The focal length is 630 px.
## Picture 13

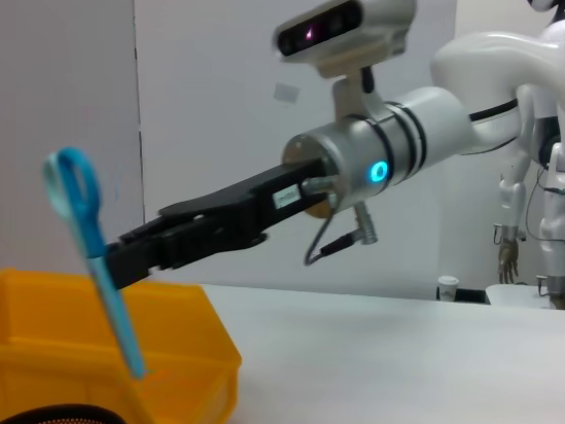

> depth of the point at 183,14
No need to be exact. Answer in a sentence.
I'd estimate 80 cm.
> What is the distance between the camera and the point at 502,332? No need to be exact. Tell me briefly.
72 cm or so.
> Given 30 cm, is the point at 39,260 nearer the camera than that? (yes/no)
no
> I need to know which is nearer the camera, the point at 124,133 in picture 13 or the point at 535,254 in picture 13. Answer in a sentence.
The point at 124,133 in picture 13 is the nearer one.
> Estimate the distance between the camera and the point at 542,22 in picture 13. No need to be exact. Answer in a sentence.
The depth is 221 cm.
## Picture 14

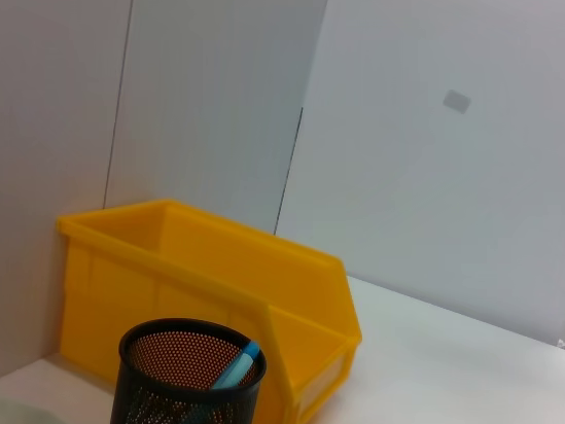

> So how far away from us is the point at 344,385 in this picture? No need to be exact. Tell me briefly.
Somewhere near 58 cm.
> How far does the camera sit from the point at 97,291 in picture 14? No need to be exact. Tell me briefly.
Roughly 48 cm from the viewpoint.
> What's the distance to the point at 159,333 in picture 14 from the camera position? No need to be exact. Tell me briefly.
About 38 cm from the camera.
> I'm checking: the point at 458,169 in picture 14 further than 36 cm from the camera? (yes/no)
yes
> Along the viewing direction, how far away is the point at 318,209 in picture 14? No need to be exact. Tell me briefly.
89 cm or so.
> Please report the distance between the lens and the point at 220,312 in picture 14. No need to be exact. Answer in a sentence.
It's roughly 42 cm from the lens.
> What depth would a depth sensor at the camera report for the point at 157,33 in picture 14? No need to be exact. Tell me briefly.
52 cm, roughly.
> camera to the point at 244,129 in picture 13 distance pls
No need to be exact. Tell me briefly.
About 82 cm.
